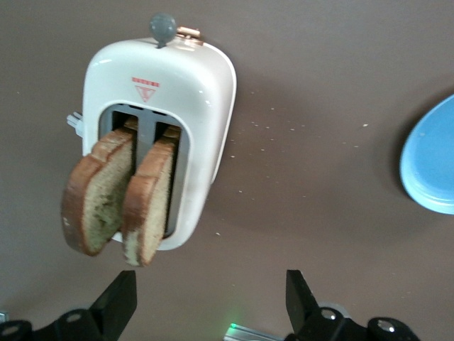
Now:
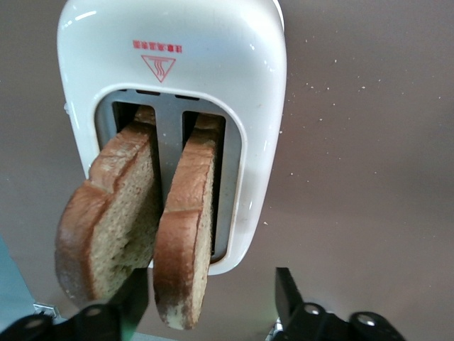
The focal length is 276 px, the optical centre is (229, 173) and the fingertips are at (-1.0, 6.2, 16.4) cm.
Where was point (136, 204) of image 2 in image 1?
[117, 178]
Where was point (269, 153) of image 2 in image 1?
[208, 154]
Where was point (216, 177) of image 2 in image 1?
[173, 168]
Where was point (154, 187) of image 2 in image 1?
[130, 172]
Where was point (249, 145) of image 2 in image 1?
[194, 147]
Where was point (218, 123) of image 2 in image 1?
[178, 134]
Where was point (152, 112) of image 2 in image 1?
[136, 122]
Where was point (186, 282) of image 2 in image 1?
[141, 214]
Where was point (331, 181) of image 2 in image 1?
[270, 200]
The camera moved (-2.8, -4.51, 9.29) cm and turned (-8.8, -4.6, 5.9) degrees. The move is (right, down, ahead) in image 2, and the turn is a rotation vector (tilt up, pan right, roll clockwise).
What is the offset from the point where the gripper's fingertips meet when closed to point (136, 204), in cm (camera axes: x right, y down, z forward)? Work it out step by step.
Match in image 1: (117, 178)
Lens distortion: small
Without the rotation = (117, 178) rotated by (8.8, 4.6, -5.9) degrees = (140, 146)
Shift in y = 146 - 204 = -58 px
Pixels from centre = 146 - 173 = -27 px
Depth = (focal length × move down - pixels from centre × move ahead) / shift = (276 × (-4.51) - (-27) × 9.29) / (-58) = (-1244.76 - (-250.83)) / (-58) = -993.93 / (-58) = 17.1 cm
Right of the camera = (x - centre x) × depth / focal length = (136 - 229) × 17.1 / 276 = -5.8 cm
Down from the camera = (y - centre y) × depth / focal length = (204 - 173) × 17.1 / 276 = 1.9 cm
Offset = (right, down, depth) - fingertips = (-5.8, 1.9, 17.1) - (-1.0, 6.2, 16.4) = (-4.8, -4.3, 0.7) cm
Would the fingertips close on that exact spot? no
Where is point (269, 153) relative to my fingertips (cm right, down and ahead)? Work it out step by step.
Match in image 1: (208, 154)
Lens distortion: small
Without the rotation = (208, 154) rotated by (8.8, 4.6, -5.9) degrees = (226, 112)
Shift in x = 226 - 269 = -43 px
Pixels from centre = 226 - 229 = -3 px
Depth = (focal length × move right - pixels from centre × move ahead) / shift = (276 × (-2.8) - (-3) × 9.29) / (-43) = (-772.8 - (-27.87)) / (-43) = -744.93 / (-43) = 17.3 cm
Right of the camera = (x - centre x) × depth / focal length = (269 - 229) × 17.3 / 276 = 2.5 cm
Down from the camera = (y - centre y) × depth / focal length = (153 - 173) × 17.3 / 276 = -1.3 cm
Offset = (right, down, depth) - fingertips = (2.5, -1.3, 17.3) - (-1.0, 6.2, 16.4) = (3.5, -7.5, 0.9) cm
Would the fingertips close on that exact spot? no
